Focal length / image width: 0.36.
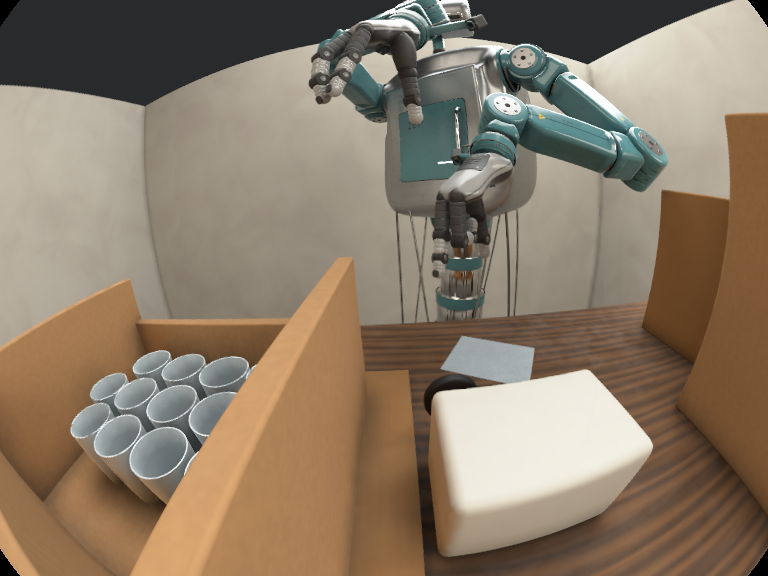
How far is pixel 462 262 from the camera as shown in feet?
2.327

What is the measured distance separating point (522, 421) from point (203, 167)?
2403 mm

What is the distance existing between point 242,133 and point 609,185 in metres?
2.822

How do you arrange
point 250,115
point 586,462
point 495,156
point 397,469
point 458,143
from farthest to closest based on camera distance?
point 250,115
point 458,143
point 495,156
point 397,469
point 586,462

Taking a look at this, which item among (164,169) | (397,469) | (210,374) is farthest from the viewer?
(164,169)

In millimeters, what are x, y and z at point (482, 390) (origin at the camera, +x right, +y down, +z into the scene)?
(70, 73, 181)

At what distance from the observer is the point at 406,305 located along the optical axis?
2.056 m

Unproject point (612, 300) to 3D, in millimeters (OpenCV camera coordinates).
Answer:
(1816, 99, 1706)

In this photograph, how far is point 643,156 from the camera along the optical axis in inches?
10.78

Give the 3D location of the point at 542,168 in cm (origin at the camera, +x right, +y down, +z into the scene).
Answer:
(116.1, -87.6, 169.5)

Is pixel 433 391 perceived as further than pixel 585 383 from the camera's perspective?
Yes

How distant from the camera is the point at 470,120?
1.660 ft

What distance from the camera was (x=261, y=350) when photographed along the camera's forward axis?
283 millimetres

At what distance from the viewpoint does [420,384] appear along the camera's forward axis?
33.0cm

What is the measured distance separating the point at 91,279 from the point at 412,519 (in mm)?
2404

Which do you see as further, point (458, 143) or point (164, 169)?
point (164, 169)

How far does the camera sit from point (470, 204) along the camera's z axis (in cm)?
33.8

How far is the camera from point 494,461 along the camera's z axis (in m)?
0.122

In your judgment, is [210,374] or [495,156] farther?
[495,156]

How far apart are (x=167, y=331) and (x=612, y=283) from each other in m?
2.525

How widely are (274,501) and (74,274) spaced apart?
2.328 metres

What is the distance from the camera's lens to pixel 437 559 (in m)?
0.127

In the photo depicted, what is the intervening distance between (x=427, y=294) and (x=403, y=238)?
44.7 cm
